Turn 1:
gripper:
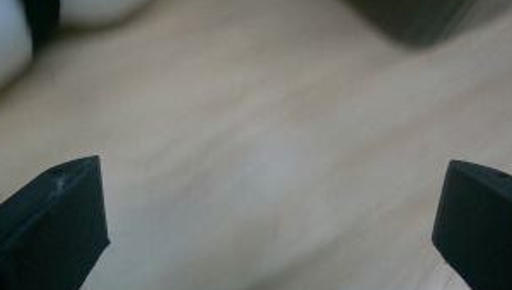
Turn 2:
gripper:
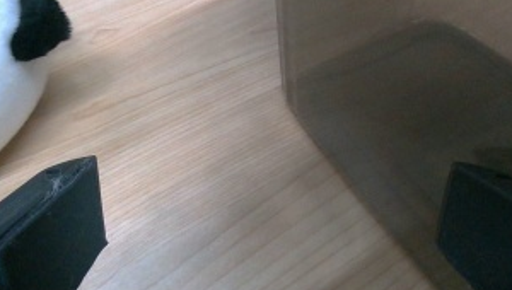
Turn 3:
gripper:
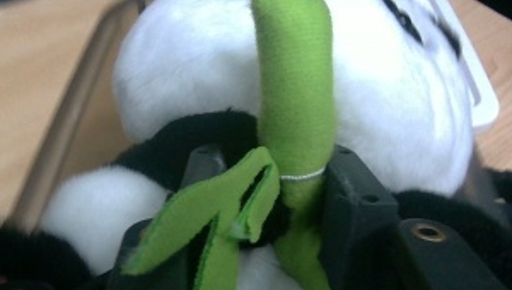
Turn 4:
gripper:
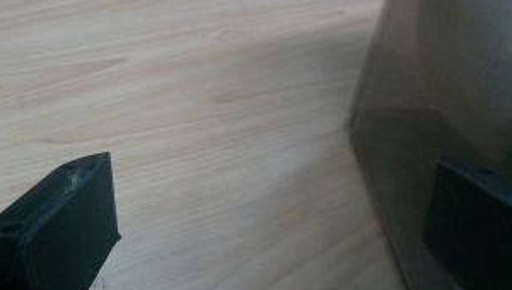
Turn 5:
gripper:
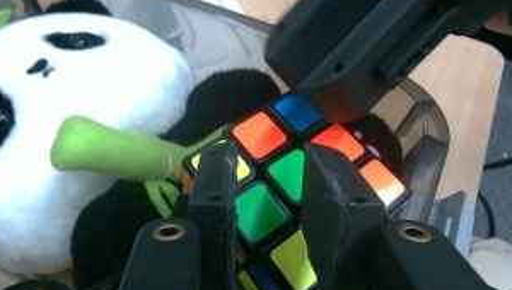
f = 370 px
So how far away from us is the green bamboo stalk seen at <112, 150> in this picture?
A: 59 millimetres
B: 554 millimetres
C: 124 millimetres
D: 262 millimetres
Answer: C
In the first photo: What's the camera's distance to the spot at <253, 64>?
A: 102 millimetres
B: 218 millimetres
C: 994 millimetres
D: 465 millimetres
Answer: B
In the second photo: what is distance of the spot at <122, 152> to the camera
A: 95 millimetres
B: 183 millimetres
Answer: B
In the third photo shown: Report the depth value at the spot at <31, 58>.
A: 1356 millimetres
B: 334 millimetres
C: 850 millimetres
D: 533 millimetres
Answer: B
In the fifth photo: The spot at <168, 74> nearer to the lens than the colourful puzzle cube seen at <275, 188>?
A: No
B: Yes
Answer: A
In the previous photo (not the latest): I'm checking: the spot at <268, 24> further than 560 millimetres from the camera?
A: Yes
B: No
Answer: B
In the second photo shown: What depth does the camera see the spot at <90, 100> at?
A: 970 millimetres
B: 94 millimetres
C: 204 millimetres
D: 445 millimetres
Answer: C
